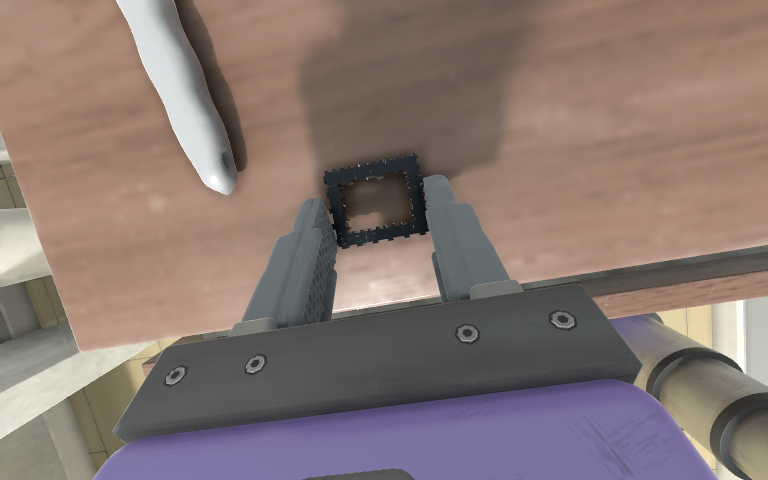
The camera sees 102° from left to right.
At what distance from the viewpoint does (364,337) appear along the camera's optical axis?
64 mm

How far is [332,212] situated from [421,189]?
0.150 feet

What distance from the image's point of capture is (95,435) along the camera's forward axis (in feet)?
4.494

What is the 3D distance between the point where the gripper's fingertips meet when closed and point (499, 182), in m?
0.072

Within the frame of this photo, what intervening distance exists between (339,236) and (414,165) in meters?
0.051

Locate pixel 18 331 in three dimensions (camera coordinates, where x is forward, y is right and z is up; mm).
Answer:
(1222, -1432, -359)

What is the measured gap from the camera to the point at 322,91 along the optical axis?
170 millimetres

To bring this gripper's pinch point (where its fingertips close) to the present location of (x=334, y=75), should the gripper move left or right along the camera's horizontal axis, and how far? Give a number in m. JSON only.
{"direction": "left", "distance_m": 0.024}

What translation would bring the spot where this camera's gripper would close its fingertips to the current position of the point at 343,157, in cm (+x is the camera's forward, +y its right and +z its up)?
(2.2, -2.0, 3.3)

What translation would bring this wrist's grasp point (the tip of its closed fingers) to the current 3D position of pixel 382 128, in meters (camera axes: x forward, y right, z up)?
(0.018, 0.002, 0.048)

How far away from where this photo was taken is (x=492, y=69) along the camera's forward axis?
0.163 m

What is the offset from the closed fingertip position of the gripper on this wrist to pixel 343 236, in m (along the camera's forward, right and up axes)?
(0.004, -0.017, -0.012)

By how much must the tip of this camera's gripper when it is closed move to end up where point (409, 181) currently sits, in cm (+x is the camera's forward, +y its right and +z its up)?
(-0.1, 1.5, 1.5)

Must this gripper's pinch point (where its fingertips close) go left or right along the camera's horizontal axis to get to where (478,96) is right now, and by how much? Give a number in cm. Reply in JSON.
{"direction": "right", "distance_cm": 5.3}

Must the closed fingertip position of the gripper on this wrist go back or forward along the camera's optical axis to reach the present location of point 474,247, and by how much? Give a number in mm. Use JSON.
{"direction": "back", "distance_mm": 58}

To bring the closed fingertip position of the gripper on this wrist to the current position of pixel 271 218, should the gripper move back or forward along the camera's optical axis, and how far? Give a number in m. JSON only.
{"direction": "forward", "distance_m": 0.030}

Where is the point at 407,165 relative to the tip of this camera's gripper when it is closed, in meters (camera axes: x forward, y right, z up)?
(-0.001, 0.014, 0.023)

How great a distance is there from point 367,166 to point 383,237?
0.118 feet

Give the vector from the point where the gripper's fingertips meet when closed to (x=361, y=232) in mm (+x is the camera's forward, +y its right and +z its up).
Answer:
(3, -8, -10)

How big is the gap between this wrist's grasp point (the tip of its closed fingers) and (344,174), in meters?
0.025
